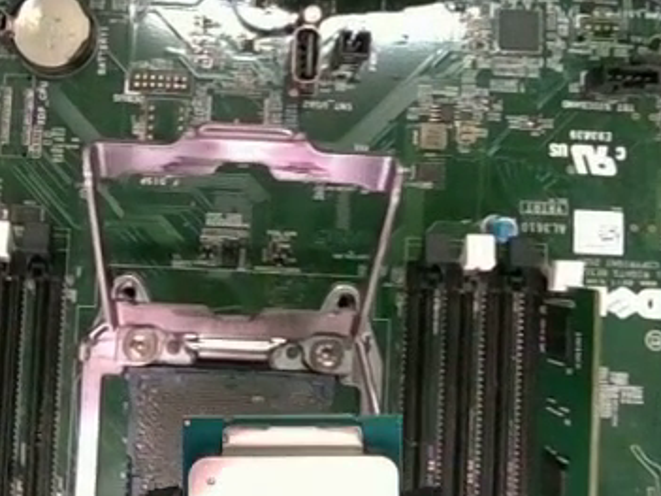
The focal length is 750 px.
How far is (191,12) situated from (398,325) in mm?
98

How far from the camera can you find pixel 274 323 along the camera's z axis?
0.191 m

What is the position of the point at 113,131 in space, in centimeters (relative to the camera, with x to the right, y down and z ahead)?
(-5.6, -3.0, 18.9)

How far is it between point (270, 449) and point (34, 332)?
7.1 centimetres

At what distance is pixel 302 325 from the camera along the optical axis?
0.192m

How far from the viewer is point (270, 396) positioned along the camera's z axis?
0.189 metres

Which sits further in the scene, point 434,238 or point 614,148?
point 614,148

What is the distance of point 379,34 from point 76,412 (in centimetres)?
12.6

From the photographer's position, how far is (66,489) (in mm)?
186

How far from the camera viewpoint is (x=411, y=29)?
0.200 metres

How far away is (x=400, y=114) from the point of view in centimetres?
19.9

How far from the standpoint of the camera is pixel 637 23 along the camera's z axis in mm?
208

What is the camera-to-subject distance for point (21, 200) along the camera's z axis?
18.6 cm

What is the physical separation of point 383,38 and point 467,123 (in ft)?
0.105

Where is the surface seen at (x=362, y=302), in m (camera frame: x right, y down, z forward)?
(0.008, 0.014, 0.194)

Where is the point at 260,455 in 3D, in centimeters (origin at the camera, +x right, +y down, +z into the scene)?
(-1.4, 4.2, 15.3)

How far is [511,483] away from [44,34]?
0.165 meters

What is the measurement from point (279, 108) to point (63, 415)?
0.317ft

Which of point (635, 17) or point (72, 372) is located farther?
point (635, 17)

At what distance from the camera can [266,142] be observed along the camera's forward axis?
0.138 m
